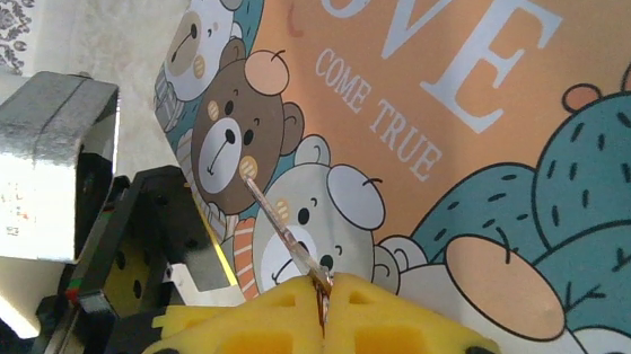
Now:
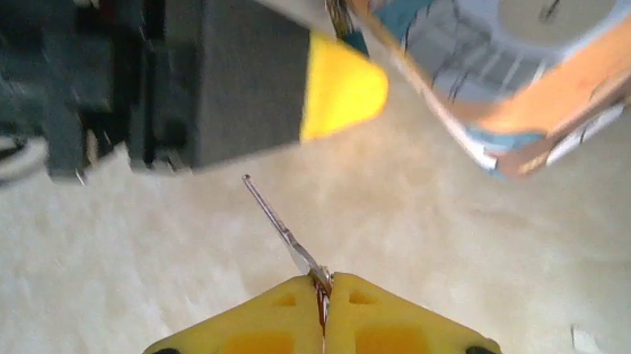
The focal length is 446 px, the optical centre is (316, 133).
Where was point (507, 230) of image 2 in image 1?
out of view
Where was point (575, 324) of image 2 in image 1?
out of view
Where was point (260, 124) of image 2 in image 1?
out of view
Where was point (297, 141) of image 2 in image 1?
out of view
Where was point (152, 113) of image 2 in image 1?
out of view
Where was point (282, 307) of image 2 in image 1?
on the gripper
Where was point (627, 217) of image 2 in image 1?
out of view
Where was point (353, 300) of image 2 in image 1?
on the gripper
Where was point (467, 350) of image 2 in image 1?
on the gripper
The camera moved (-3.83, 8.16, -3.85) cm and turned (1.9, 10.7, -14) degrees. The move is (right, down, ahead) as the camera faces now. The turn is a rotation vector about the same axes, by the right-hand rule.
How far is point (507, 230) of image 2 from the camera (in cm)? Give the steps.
In image 1: out of view, so can't triangulate
Estimated depth ≈ 16.4 cm
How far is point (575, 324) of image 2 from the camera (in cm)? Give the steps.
In image 1: out of view, so can't triangulate
Estimated depth ≈ 14.5 cm
